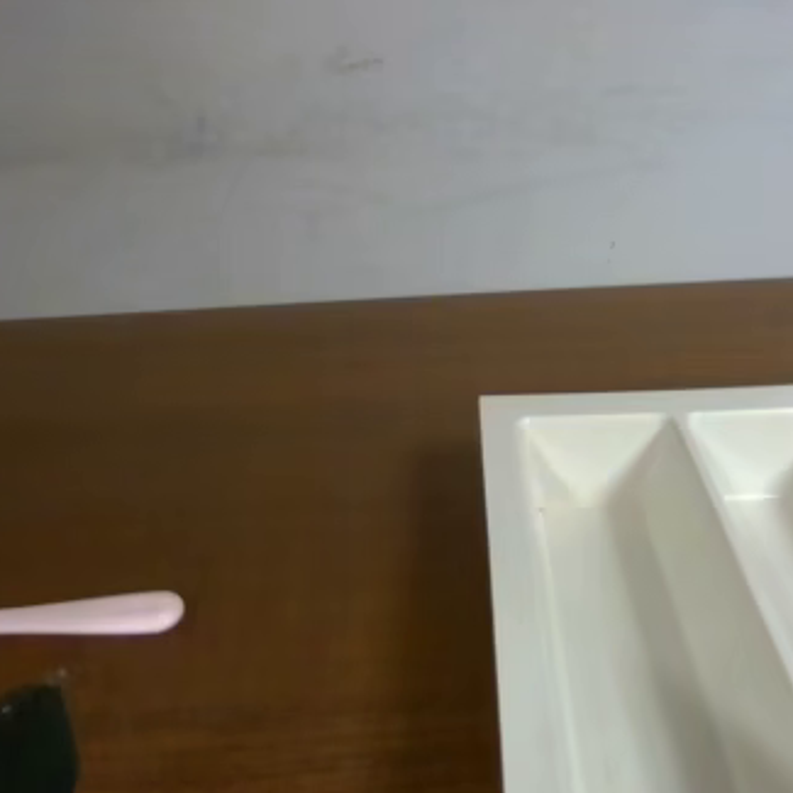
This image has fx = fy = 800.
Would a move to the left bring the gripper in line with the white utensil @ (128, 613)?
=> Yes
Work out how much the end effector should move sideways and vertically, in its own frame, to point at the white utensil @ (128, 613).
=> 141 mm left, 144 mm down
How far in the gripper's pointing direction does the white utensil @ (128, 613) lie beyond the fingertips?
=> Approximately 201 mm
